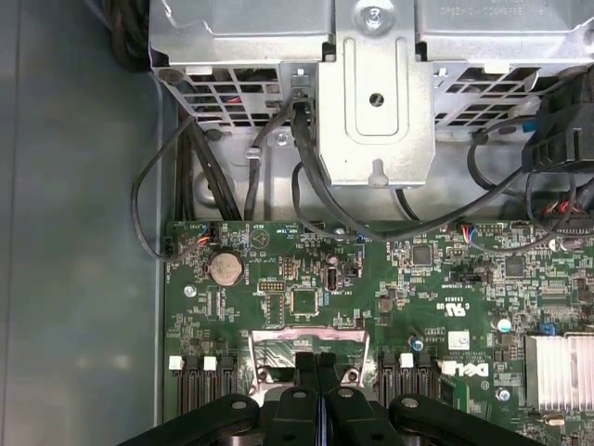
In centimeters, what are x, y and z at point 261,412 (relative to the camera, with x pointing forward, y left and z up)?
(10.8, 1.0, -5.5)

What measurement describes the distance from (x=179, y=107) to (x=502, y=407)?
0.909 feet

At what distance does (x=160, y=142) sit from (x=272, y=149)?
2.84 inches

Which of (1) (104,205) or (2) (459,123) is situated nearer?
(1) (104,205)

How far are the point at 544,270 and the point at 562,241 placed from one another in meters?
0.02

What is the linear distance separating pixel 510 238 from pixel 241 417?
8.00 inches

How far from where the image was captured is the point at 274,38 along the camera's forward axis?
0.516ft

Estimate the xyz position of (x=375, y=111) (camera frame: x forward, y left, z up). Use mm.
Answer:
(153, -34, 48)

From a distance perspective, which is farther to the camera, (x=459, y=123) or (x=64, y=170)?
(x=459, y=123)

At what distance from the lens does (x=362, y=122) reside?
0.501 feet

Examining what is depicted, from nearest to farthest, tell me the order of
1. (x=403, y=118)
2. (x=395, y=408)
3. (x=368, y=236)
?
(x=395, y=408) → (x=403, y=118) → (x=368, y=236)

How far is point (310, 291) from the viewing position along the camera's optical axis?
0.23 m

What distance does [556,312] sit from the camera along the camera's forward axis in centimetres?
22.7

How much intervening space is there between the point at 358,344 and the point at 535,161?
0.14 m

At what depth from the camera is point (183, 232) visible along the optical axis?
235 mm

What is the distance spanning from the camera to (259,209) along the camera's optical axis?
0.25 m

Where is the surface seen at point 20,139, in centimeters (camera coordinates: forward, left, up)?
(11.7, 8.8, 2.8)

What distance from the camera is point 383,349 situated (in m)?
0.23

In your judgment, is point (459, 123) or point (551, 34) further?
point (459, 123)

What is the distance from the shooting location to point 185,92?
0.617ft

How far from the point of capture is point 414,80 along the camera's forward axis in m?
0.15

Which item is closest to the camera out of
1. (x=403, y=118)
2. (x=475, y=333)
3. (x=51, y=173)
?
(x=51, y=173)

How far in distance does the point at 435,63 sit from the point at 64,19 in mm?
150
